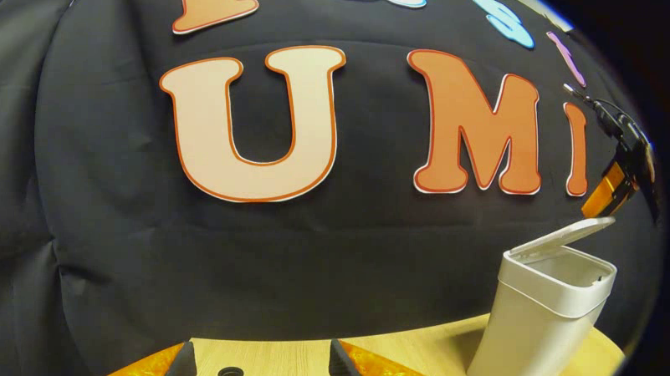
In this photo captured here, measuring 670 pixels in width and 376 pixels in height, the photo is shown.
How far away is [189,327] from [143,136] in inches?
18.08

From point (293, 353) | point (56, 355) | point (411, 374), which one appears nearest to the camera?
point (411, 374)

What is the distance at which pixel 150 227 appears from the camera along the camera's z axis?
39.5 centimetres

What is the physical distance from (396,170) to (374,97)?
139 mm

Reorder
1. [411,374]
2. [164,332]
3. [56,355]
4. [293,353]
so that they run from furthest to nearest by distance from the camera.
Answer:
1. [293,353]
2. [164,332]
3. [56,355]
4. [411,374]

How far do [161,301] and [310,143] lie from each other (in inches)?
17.31

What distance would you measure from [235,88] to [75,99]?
305 mm

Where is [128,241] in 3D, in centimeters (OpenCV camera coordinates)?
(-36.2, 9.7, 36.2)

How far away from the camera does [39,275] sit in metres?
0.20

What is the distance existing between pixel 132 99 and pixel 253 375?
687mm

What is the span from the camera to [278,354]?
0.49m

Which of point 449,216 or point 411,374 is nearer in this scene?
point 411,374

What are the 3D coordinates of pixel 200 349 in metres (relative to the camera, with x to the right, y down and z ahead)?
(-0.307, 0.442, 0.472)

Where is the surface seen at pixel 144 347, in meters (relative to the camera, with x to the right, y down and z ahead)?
(-0.365, 0.356, 0.339)

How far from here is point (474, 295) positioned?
1.668 ft

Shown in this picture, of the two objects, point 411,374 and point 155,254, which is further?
point 155,254

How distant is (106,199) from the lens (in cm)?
33.7

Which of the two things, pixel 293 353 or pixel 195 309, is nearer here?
pixel 195 309

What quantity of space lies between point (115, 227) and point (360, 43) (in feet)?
1.84

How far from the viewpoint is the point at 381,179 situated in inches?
17.20

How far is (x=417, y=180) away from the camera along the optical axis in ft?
1.46

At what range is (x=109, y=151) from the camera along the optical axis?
1.137ft

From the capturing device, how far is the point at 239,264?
0.43 meters
